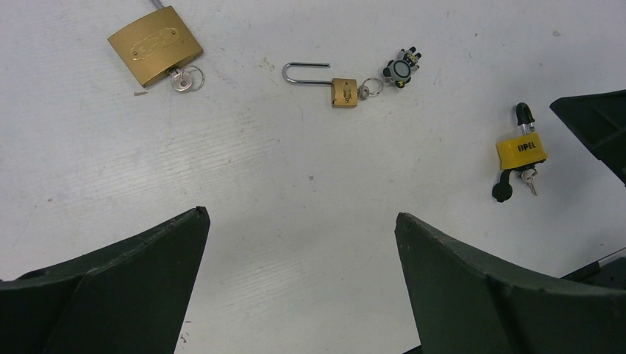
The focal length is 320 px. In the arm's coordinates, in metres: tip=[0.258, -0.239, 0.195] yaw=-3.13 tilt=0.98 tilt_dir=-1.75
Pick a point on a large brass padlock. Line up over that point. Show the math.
Large brass padlock: pixel (155, 44)
Where the gripper would land: (258, 208)
Gap right in the picture ≈ -0.099 m
Gap up in the picture ≈ 0.150 m
Picture right, in the arm's axes = (cos(yaw), sin(yaw)) = (cos(-3.13), sin(-3.13)) = (-1.000, -0.012)
Picture up, in the arm's axes = (-sin(yaw), cos(yaw)) = (0.012, -1.000)
Move = gap right × picture right + gap up × picture up = -0.099 × (-1.000, -0.012) + 0.150 × (0.012, -1.000) = (0.101, -0.149) m
Goal = tip + move = (0.258, -0.239) + (0.101, -0.149) = (0.359, -0.388) m
Length of the move = √(0.101² + (-0.149)²) = 0.180 m
Lined up before the move (within 0.02 m)? 0.180 ≥ 0.02, so no
